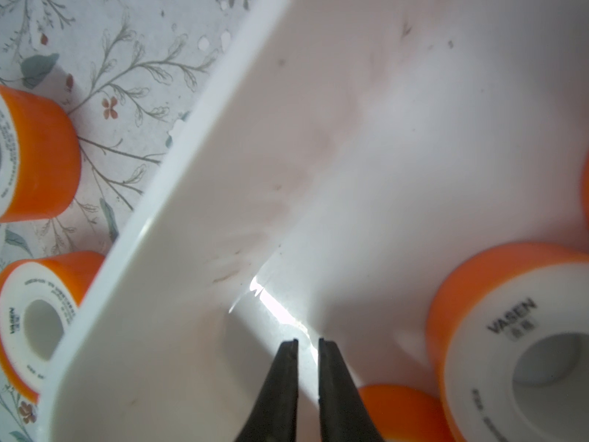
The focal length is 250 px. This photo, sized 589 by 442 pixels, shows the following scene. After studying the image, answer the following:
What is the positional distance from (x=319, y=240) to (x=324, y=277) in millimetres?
16

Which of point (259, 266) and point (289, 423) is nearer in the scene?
point (289, 423)

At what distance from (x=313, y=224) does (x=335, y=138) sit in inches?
1.38

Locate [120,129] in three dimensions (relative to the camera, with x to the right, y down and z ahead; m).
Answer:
(-0.096, -0.047, 0.141)

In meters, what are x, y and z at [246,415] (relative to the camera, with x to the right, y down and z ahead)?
(-0.022, 0.086, 0.121)

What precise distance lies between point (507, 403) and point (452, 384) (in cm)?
1.6

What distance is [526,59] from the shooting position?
3.19 inches

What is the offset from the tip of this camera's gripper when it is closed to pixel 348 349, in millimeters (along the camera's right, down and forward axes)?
(18, 4, 13)

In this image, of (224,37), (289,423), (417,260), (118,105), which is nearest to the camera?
(289,423)

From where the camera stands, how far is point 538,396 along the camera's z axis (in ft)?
0.26

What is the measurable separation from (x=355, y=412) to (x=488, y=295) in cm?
4.9

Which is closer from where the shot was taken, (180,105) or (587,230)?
(587,230)

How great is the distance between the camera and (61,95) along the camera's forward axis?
0.15 meters

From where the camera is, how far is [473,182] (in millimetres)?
89

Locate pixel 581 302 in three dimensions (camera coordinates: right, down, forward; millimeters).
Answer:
(79, 21, 64)

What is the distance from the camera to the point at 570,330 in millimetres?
66

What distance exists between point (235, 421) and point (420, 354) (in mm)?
88

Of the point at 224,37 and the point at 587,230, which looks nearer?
the point at 587,230

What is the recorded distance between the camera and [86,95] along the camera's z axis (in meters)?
0.15

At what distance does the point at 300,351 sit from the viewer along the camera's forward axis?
0.382 feet

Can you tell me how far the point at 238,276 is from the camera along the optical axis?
114 millimetres

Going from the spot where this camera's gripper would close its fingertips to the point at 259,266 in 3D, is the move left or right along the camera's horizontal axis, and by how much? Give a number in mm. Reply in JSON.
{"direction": "left", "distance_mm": 22}

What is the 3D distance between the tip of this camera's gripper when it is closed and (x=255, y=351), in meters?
0.04

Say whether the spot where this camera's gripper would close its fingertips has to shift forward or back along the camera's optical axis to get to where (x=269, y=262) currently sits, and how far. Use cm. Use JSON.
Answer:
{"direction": "forward", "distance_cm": 2.0}

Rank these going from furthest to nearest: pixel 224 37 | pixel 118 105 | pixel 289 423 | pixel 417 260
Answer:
pixel 118 105
pixel 224 37
pixel 417 260
pixel 289 423

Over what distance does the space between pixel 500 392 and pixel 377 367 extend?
0.04m

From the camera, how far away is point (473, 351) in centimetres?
7.3
